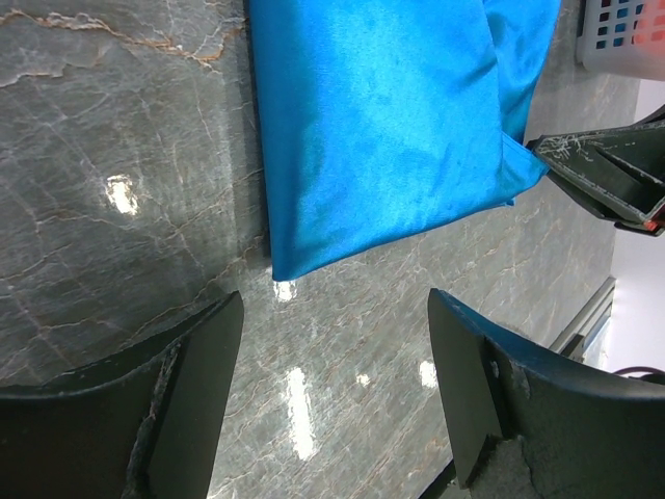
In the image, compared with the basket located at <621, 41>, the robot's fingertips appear lower.
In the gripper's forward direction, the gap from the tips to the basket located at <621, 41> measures 26.8 centimeters.
